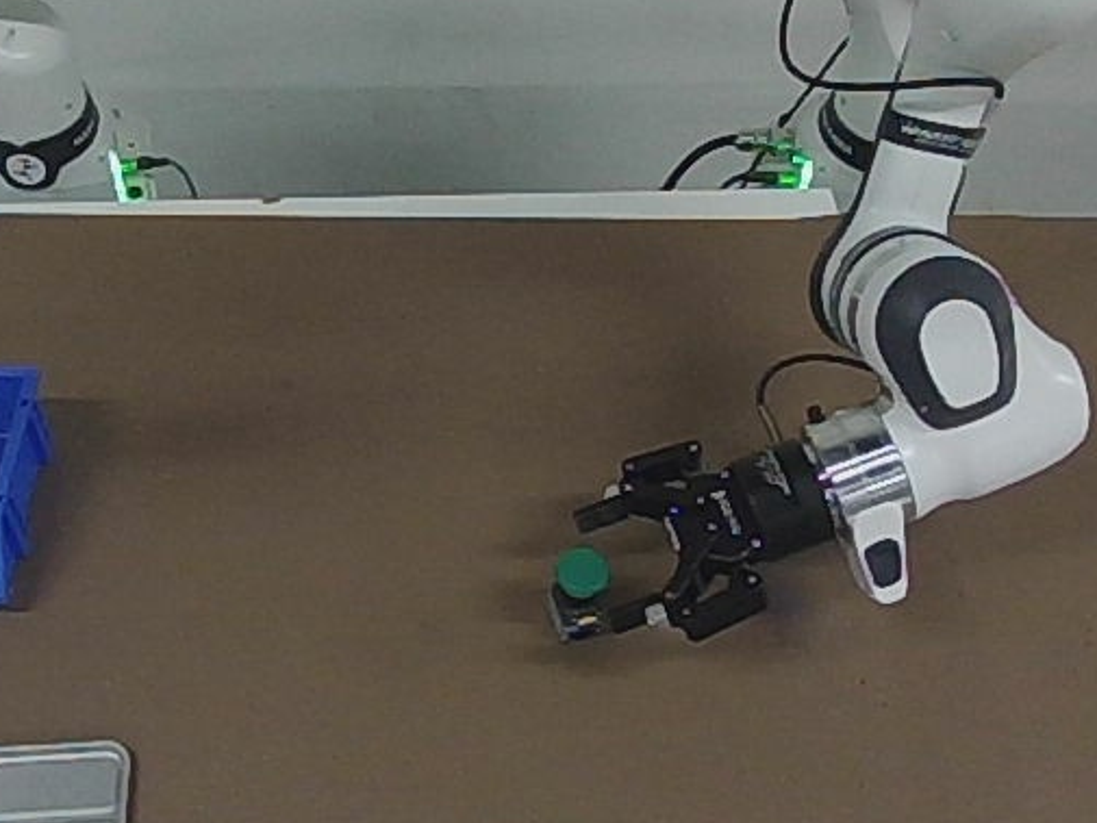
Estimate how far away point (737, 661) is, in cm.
98.0
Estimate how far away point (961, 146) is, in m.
0.912
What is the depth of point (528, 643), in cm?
98.9
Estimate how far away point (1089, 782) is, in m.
0.925
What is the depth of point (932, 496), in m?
0.886
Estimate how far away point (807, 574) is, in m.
1.025
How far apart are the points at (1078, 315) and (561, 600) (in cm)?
56.2
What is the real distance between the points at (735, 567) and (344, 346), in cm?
41.7
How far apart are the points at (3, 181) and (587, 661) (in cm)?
76.0
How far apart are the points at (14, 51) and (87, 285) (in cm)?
22.0
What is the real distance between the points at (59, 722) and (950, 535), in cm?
68.4
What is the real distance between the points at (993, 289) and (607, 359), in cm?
37.7
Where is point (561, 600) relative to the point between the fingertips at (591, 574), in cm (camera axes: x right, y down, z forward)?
-1.9, 2.1, 3.3
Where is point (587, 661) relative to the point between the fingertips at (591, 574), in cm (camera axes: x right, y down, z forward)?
0.0, 6.6, 3.5
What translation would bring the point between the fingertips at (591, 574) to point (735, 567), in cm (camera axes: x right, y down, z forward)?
9.3, -0.7, -4.1
